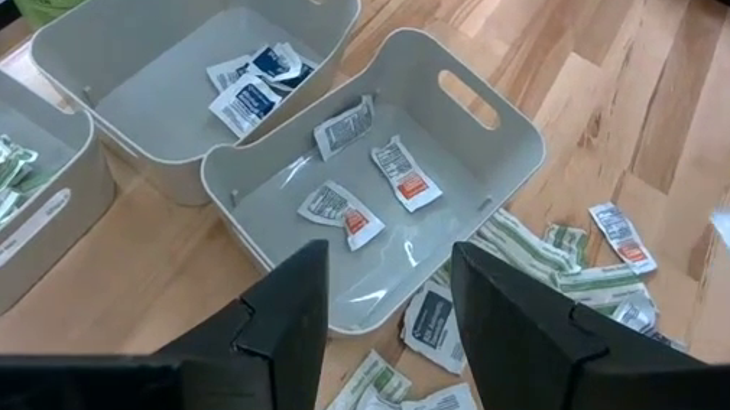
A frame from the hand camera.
So how far away from us is pixel (x=94, y=155) in this picture, in centimetres? Tell me briefly. In camera coordinates, pixel (x=94, y=155) has a depth of 26.5 cm.
Find the difference in distance from the camera, pixel (x=707, y=58) versus pixel (x=362, y=407). Report lengths in centimetres. Tell me briefly. The difference in camera distance, pixel (x=707, y=58) minus pixel (x=362, y=407), is 20.6 cm.
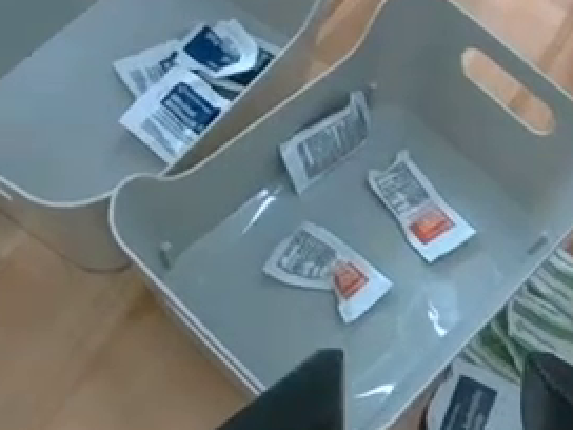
So how far away from us is pixel (x=91, y=83) in this picture, in centimetres? Tell me briefly. In camera coordinates, pixel (x=91, y=83) has a depth of 39.0 cm.
Find the difference in distance from the camera, pixel (x=561, y=30) versus pixel (x=319, y=140). Report lengths in centimetres. Tell me briefly. The difference in camera distance, pixel (x=561, y=30) minus pixel (x=319, y=140), is 8.1 cm.
